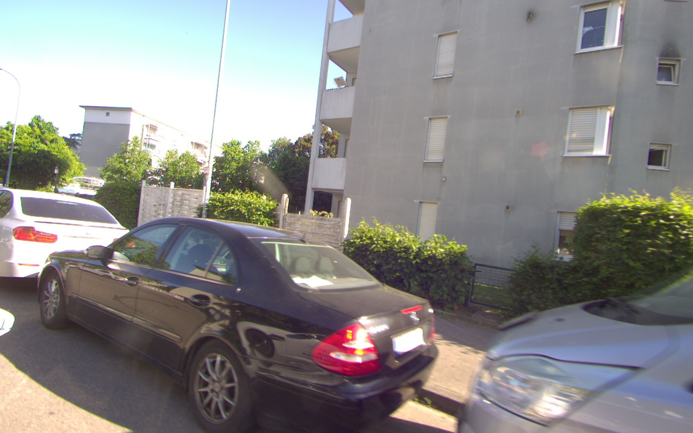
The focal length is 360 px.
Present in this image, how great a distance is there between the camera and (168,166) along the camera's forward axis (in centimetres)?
5927

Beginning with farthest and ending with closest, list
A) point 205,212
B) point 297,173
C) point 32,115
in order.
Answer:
point 32,115 → point 297,173 → point 205,212

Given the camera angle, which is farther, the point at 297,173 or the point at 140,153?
the point at 140,153

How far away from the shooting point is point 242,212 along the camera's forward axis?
30.6 feet

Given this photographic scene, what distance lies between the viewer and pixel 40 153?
2619 centimetres

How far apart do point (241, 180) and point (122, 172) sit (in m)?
27.6

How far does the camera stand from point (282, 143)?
186ft

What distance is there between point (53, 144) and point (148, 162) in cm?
4168

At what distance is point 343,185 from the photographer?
13.8 meters

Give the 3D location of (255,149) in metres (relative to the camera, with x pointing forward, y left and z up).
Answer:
(43.69, 11.42, 9.02)

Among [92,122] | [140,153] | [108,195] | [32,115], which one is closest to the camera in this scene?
[108,195]

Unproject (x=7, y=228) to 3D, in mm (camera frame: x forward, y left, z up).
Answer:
(4975, 4758, -34)

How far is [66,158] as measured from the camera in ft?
92.4

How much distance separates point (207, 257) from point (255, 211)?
596 centimetres

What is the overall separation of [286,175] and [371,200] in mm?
9017

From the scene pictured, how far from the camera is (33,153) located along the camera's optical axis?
2591 centimetres

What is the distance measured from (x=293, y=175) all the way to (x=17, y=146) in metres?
21.4

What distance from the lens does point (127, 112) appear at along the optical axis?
62092 mm

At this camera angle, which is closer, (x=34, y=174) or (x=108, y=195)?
(x=108, y=195)

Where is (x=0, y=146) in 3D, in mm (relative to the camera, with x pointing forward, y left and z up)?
(24577, 24009, 5296)

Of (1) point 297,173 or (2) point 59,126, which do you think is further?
(2) point 59,126

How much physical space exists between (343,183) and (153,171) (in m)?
55.5

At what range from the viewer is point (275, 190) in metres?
21.1
